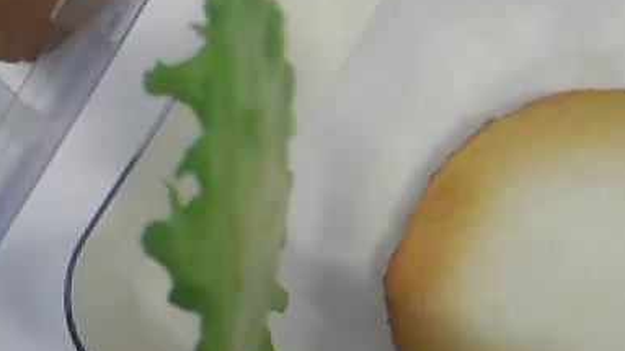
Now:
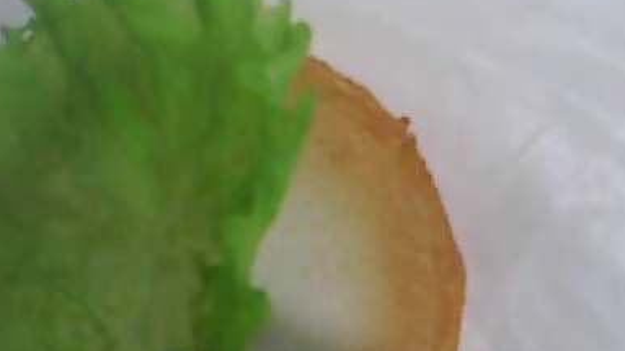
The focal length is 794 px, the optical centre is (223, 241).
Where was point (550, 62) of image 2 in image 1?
out of view
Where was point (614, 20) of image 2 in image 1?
out of view
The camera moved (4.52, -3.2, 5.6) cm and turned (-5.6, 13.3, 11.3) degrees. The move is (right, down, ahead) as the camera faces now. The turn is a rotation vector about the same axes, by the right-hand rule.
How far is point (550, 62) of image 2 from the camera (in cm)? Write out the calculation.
In image 1: out of view, so can't triangulate
Depth ≈ 13.8 cm
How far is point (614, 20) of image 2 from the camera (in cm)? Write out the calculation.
In image 1: out of view, so can't triangulate
Depth ≈ 13.4 cm
